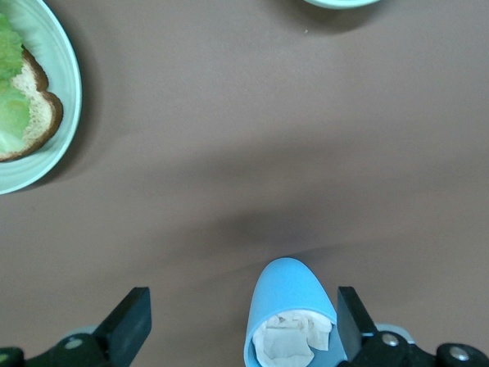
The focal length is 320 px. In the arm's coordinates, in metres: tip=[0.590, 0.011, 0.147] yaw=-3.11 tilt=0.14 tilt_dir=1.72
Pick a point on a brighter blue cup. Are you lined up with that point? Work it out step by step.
Brighter blue cup: at (291, 319)
Going straight down, the gripper lands at: (251, 201)
Gap right in the picture: about 0.032 m
Gap up in the picture: about -0.081 m
Picture right, in the arm's axes = (cos(yaw), sin(yaw)) = (cos(-3.11), sin(-3.11)) = (-1.000, -0.032)
Picture up, in the arm's axes = (-sin(yaw), cos(yaw)) = (0.032, -1.000)
Move = gap right * picture right + gap up * picture up = 0.032 * (-1.000, -0.032) + (-0.081) * (0.032, -1.000) = (-0.035, 0.080) m
Target = tip + move = (0.590, 0.011) + (-0.035, 0.080) = (0.555, 0.091) m
Distance to move = sqrt((-0.035)^2 + 0.080^2) = 0.087 m
Lined up (within 0.02 m)? 0.087 >= 0.02, so no
